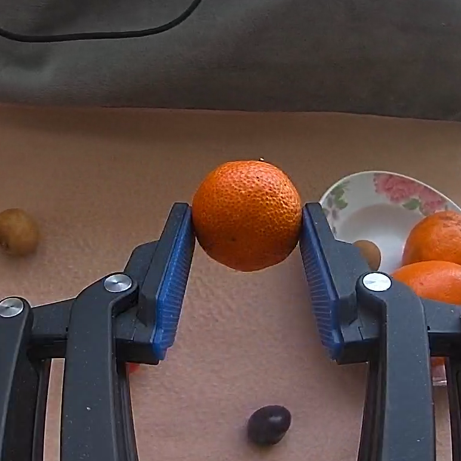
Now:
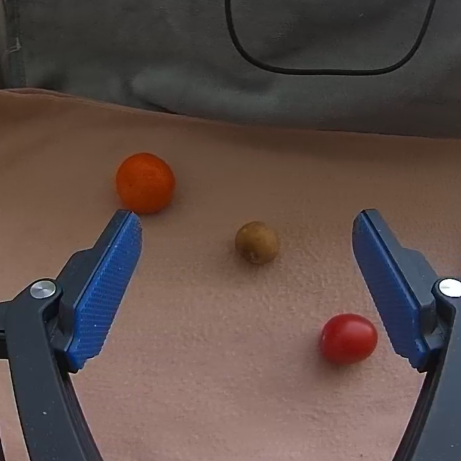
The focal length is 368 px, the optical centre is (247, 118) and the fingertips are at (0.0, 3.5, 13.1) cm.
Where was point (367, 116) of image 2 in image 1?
[156, 87]
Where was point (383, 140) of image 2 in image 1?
[189, 115]
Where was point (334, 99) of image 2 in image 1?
[112, 70]
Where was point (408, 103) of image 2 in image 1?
[201, 69]
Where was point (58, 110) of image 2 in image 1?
out of view
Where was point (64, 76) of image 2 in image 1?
out of view
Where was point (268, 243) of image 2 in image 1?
[19, 232]
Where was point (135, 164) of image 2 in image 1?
out of view
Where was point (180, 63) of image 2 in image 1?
out of view
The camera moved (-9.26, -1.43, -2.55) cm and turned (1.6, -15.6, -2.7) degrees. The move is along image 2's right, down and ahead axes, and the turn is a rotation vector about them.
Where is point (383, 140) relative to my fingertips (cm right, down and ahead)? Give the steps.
Match in image 1: (189, 115)
Lens distortion: too large to triangulate
Depth by eye: about 33.2 cm
Right of the camera: about 12.9 cm
Down from the camera: about 2.0 cm
From the fingertips = (right, down, depth) - fingertips = (12.9, 2.0, 33.2) - (0.0, 3.5, 13.1) = (12.9, -1.5, 20.1) cm
Between the fingers? no
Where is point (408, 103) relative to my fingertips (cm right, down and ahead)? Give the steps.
Match in image 1: (201, 69)
Lens distortion: too large to triangulate
Depth by eye: about 28.8 cm
Right of the camera: about 13.5 cm
Down from the camera: about -1.3 cm
From the fingertips = (right, down, depth) - fingertips = (13.5, -1.3, 28.8) - (0.0, 3.5, 13.1) = (13.5, -4.8, 15.7) cm
Between the fingers? no
